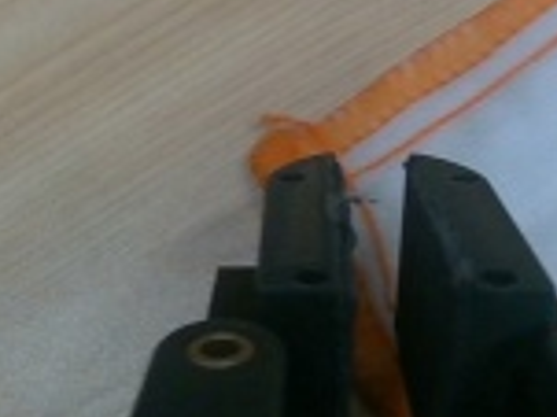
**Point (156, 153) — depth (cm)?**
Roughly 13.1 cm from the viewpoint.

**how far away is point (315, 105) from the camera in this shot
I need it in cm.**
13.0 cm or so.

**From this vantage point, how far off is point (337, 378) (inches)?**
3.1 in or so.

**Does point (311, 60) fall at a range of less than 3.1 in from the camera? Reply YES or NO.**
NO

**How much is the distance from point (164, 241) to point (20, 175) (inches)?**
About 1.1 in.

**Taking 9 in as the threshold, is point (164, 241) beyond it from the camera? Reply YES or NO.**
NO

